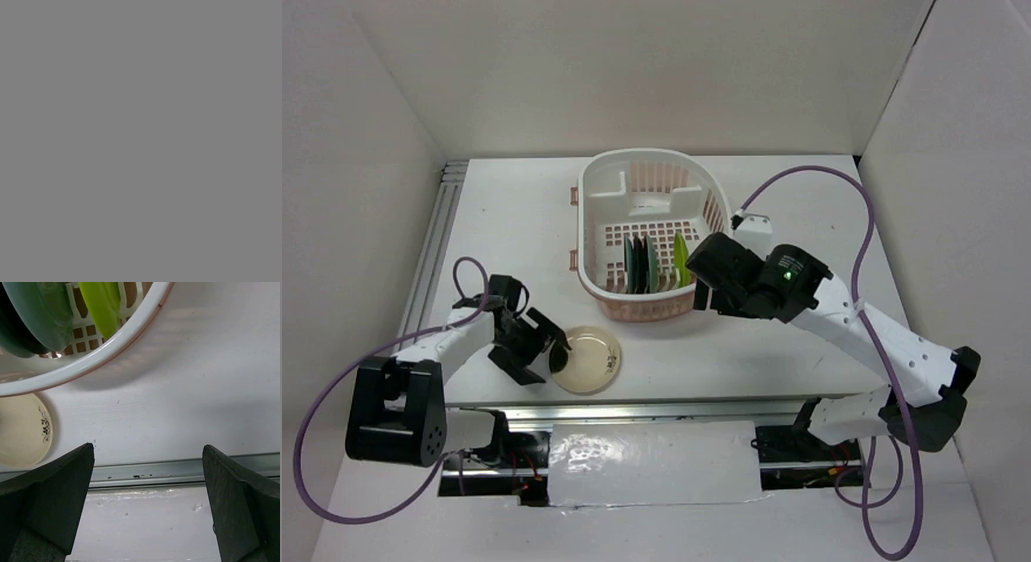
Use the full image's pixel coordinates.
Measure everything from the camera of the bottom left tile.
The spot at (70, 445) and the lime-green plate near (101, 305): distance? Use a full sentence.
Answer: The real-world distance between the spot at (70, 445) and the lime-green plate near (101, 305) is approximately 0.258 m.
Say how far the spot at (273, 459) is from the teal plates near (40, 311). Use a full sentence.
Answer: The direct distance between the spot at (273, 459) and the teal plates near (40, 311) works out to 0.398 m.
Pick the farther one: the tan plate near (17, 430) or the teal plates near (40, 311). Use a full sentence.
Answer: Between the tan plate near (17, 430) and the teal plates near (40, 311), the object deeper in the scene is the tan plate.
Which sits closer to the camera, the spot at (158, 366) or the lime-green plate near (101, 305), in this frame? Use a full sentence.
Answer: Comparing how far the spot at (158, 366) and the lime-green plate near (101, 305) are from the camera, the nearer is the lime-green plate near (101, 305).
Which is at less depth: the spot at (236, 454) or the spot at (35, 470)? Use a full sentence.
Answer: In this photo, of the spot at (236, 454) and the spot at (35, 470), the one closer to the camera is the spot at (35, 470).
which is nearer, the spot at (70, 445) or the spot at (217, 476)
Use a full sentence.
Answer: Weighing the spot at (70, 445) against the spot at (217, 476) for camera distance, the nearer is the spot at (217, 476).
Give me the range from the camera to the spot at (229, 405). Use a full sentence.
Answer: The camera is separated from the spot at (229, 405) by 0.362 m.
